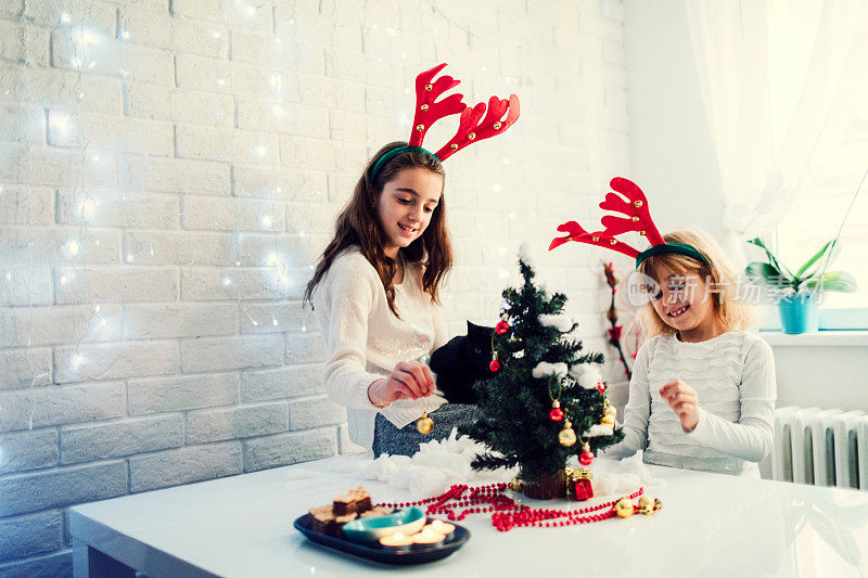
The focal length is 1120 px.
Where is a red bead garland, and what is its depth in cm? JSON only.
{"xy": [508, 509], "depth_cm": 175.7}
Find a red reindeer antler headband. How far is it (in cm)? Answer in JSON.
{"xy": [625, 226], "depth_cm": 217.9}
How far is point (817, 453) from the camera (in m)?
2.89
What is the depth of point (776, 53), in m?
3.25
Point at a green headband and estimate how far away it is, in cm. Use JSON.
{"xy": [395, 154], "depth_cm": 244.3}
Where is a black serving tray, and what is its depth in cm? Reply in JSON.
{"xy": [382, 553], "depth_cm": 151.8}
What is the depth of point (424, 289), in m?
2.59
